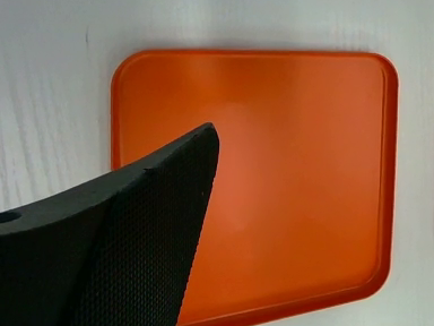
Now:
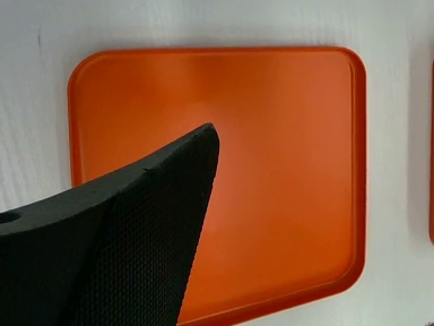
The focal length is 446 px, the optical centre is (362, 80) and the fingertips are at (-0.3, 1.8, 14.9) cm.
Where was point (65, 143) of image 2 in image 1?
[106, 138]
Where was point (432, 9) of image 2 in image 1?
out of view
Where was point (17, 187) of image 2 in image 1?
[61, 178]
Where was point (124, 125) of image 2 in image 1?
[161, 122]
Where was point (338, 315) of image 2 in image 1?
[361, 321]
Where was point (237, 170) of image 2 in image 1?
[265, 171]
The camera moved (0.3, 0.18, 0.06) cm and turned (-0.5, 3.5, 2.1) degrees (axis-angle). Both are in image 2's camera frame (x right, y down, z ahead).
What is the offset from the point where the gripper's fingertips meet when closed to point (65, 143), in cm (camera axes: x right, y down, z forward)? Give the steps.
In image 1: (106, 138)
Lens distortion: small
Corrected for the turn = (106, 138) rotated by (0.5, -3.5, -2.1) degrees = (71, 146)
Disparity in x = 71 - 65 = 6 px, too small to triangulate
Depth ~ 24.9 cm
Right of the camera ~ -16.8 cm
Down from the camera ~ 3.6 cm
Offset = (right, down, depth) - fingertips = (-16.8, 3.6, 24.9) - (-0.3, 1.8, 14.9) = (-16.5, 1.8, 10.0) cm
Is that point where the fingertips would close? no
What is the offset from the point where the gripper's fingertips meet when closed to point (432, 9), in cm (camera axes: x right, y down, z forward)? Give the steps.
In image 1: out of view, so can't triangulate
Depth ~ 36.0 cm
Right of the camera = (x - centre x) * depth / focal length = (432 - 362) * 36.0 / 446 = 5.7 cm
Down from the camera = (y - centre y) * depth / focal length = (9 - 80) * 36.0 / 446 = -5.7 cm
Offset = (right, down, depth) - fingertips = (5.7, -5.7, 36.0) - (-0.3, 1.8, 14.9) = (6.0, -7.5, 21.1) cm
Is that point where the fingertips would close? no
